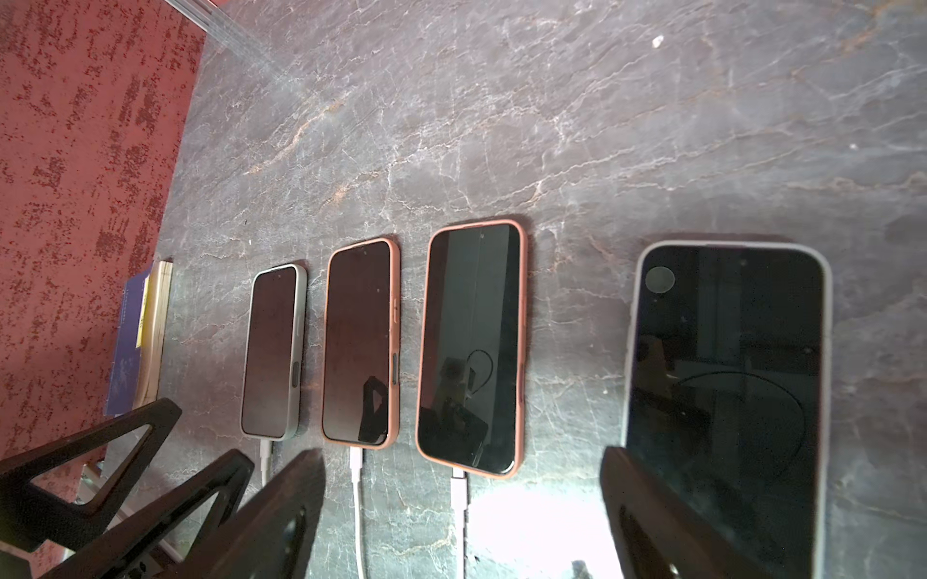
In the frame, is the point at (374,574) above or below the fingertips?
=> In the frame, the point at (374,574) is below the fingertips.
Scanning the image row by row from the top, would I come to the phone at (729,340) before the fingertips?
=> Yes.
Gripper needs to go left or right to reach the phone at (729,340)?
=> Should be right.
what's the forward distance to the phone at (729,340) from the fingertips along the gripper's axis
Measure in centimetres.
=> Looks like 6.6 centimetres.
